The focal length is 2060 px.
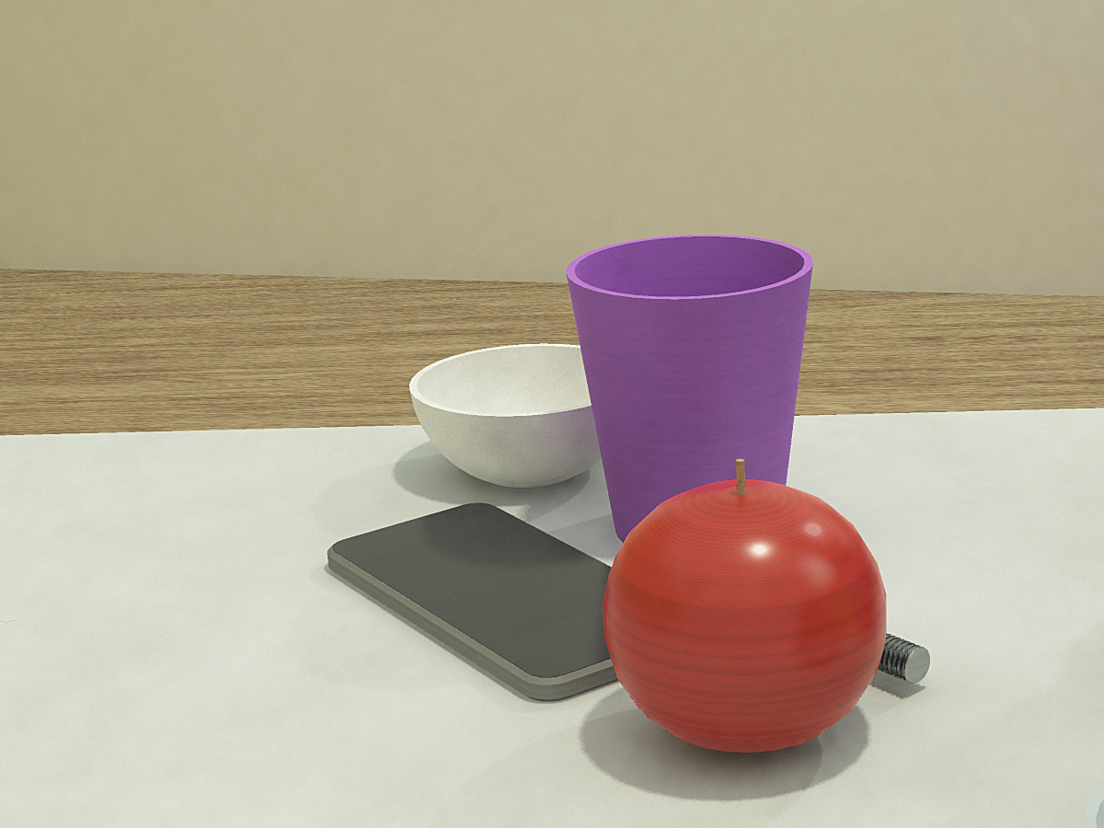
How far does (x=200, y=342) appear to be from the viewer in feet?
11.076

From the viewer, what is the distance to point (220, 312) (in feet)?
11.625

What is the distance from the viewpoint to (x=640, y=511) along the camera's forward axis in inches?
29.19

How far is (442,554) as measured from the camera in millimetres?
737

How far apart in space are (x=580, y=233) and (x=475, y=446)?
279.0cm

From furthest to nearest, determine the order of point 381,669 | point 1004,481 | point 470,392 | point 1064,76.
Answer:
point 1064,76 → point 470,392 → point 1004,481 → point 381,669

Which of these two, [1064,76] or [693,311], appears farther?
[1064,76]

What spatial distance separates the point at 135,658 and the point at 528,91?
288.8 cm

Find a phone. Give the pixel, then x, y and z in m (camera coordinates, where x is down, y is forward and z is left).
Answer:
[491, 594], at (0.061, 0.701, 0.020)

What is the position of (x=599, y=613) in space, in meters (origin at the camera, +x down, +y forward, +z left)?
(0.066, 0.682, -0.016)

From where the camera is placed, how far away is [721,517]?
580 millimetres

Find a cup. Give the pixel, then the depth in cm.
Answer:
(690, 361), 70.6 cm

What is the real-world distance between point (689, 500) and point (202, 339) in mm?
2867

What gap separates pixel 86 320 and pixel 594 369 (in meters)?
2.927

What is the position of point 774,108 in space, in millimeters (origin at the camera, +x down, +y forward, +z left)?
(-503, 3394, -365)

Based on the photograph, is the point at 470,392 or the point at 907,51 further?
the point at 907,51

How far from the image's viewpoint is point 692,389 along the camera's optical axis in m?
0.711

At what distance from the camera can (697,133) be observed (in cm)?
344.5

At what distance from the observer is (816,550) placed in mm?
573
